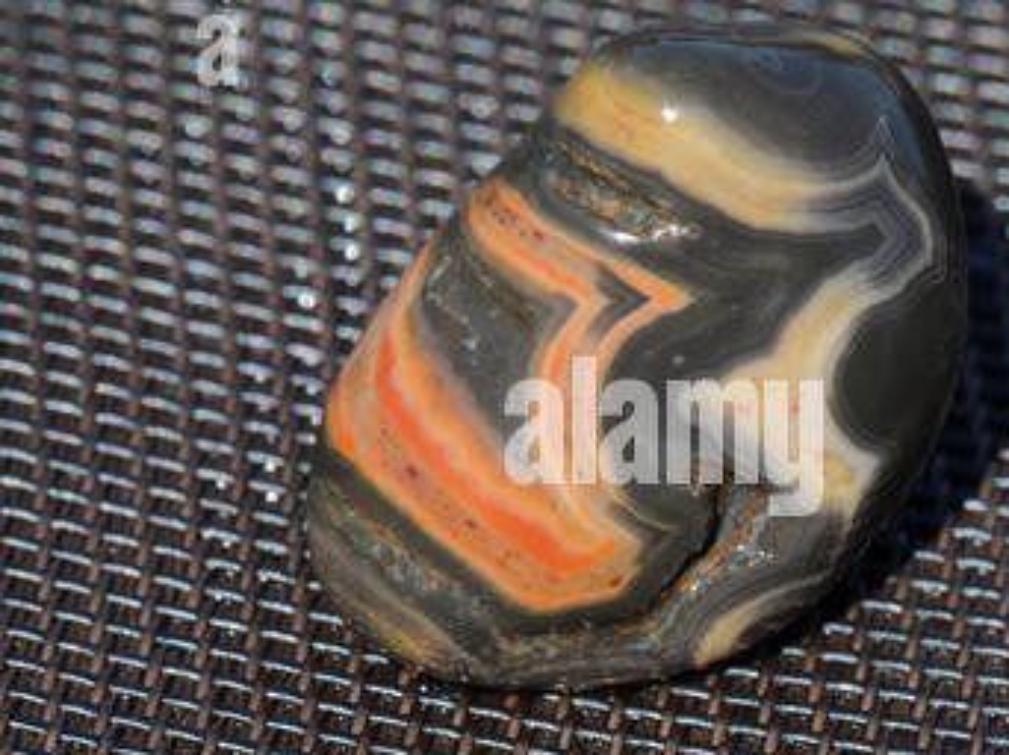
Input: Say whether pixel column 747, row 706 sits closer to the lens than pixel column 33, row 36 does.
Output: Yep.
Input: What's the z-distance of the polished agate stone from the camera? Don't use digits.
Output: Thirteen centimetres.
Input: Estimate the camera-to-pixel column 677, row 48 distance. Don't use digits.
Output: Thirteen centimetres.
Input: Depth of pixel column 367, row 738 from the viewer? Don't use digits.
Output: Fifteen centimetres.
